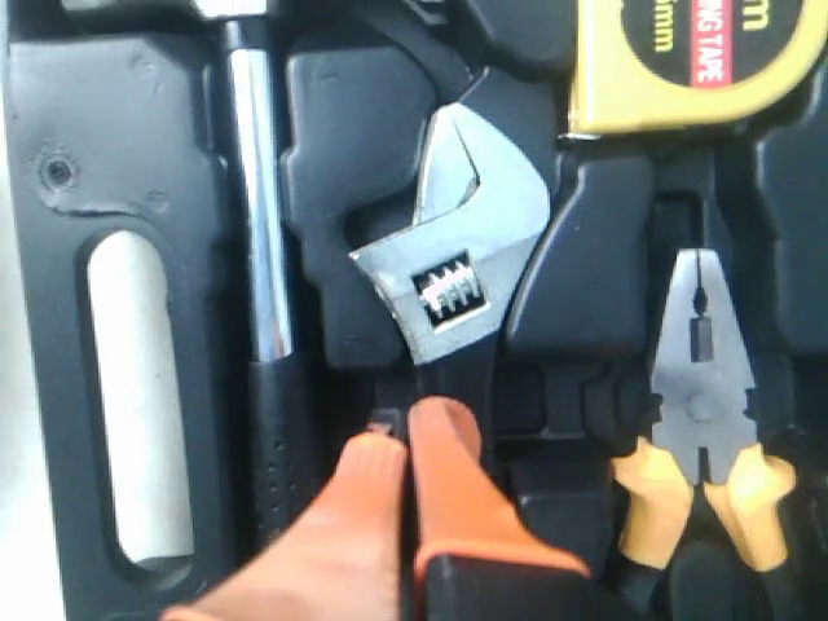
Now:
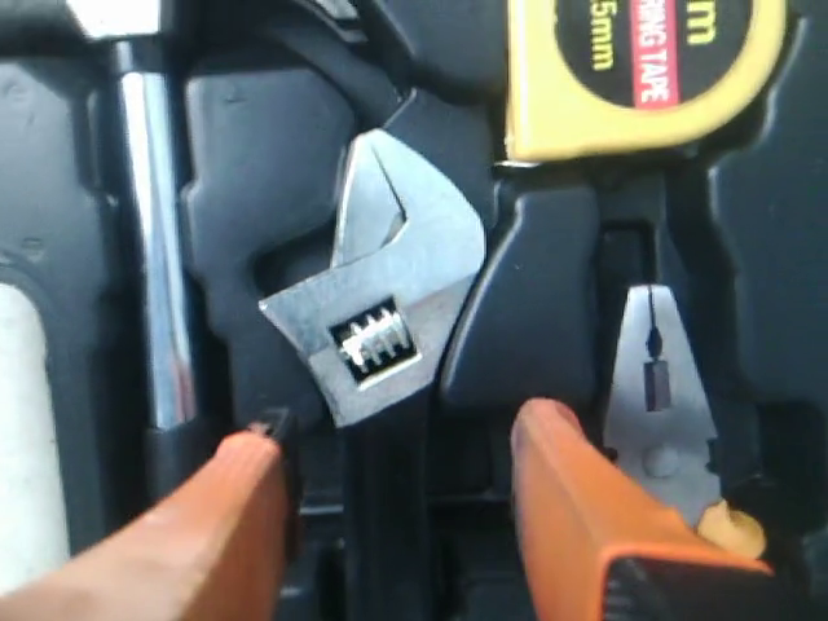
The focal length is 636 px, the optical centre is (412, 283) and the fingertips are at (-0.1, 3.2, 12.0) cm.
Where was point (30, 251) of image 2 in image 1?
[154, 204]
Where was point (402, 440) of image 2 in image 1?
[471, 379]
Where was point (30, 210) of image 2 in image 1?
[154, 167]
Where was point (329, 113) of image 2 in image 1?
[412, 87]
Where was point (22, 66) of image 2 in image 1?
[148, 41]
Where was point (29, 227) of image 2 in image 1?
[153, 182]
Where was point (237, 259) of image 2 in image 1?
[329, 215]
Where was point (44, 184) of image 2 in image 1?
[166, 145]
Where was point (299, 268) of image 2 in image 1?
[382, 224]
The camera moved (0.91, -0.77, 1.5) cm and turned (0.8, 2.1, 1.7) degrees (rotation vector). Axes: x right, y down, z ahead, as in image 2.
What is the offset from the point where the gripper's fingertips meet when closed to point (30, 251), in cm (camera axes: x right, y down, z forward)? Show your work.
Match in image 1: (154, 204)
Lens distortion: small
With the camera's turn undone = (154, 204) rotated by (-0.8, -2.1, -1.7) degrees = (125, 220)
Shift in x = 125 − 30 = 95 px
Pixels from centre = 125 − 412 = -287 px
Depth = (focal length × move right − pixels from centre × move ahead) ÷ shift = (636 × 0.91 − (-287) × 1.5) ÷ 95 = (578.76 − (-430.5)) ÷ 95 = 1009.26 ÷ 95 = 10.6 cm
Right of the camera = (x − centre x) × depth ÷ focal length = (30 − 412) × 10.6 ÷ 636 = -6.4 cm
Down from the camera = (y − centre y) × depth ÷ focal length = (251 − 283) × 10.6 ÷ 636 = -0.5 cm
Offset = (right, down, depth) − fingertips = (-6.4, -0.5, 10.6) − (-0.1, 3.2, 12.0) = (-6.3, -3.7, -1.4) cm
Between the fingers? no
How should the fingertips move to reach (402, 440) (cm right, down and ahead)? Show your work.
Match in image 1: (471, 379)
Lens distortion: small
With the camera's turn undone = (471, 379) rotated by (-0.8, -2.1, -1.7) degrees = (451, 386)
Shift in y = 386 − 440 = -54 px
Pixels from centre = 386 − 283 = 103 px
Depth = (focal length × move down − pixels from centre × move ahead) ÷ shift = (636 × (-0.77) − 103 × 1.5) ÷ (-54) = (-489.72 − 154.5) ÷ (-54) = -644.22 ÷ (-54) = 11.9 cm
Right of the camera = (x − centre x) × depth ÷ focal length = (402 − 412) × 11.9 ÷ 636 = -0.2 cm
Down from the camera = (y − centre y) × depth ÷ focal length = (440 − 283) × 11.9 ÷ 636 = 2.9 cm
Offset = (right, down, depth) − fingertips = (-0.2, 2.9, 11.9) − (-0.1, 3.2, 12.0) = (-0.1, -0.3, -0.1) cm
Between the fingers? yes
